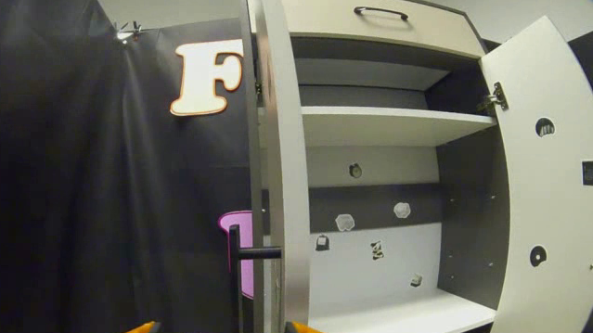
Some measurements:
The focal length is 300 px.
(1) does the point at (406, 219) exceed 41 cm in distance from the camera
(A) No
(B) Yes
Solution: (B) Yes
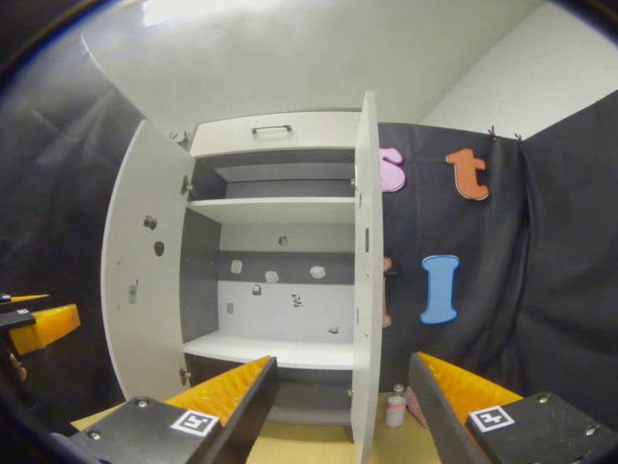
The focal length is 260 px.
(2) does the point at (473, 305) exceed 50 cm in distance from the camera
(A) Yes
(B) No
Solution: (A) Yes
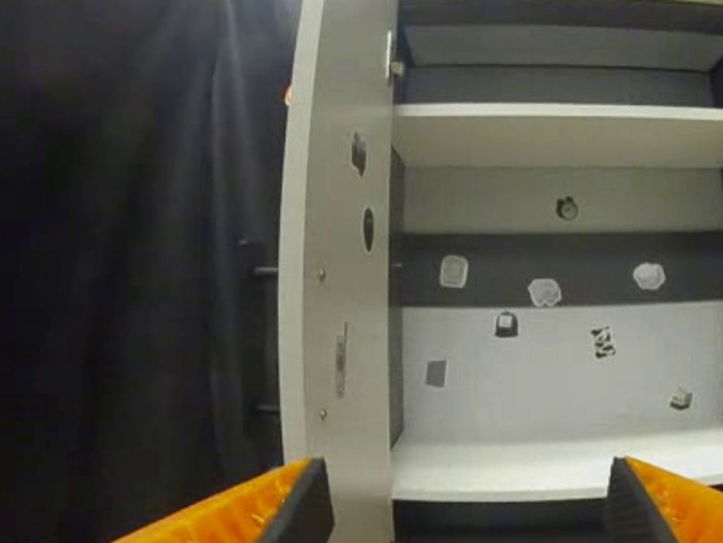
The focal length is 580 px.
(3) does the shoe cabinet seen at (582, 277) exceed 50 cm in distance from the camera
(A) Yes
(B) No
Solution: (A) Yes
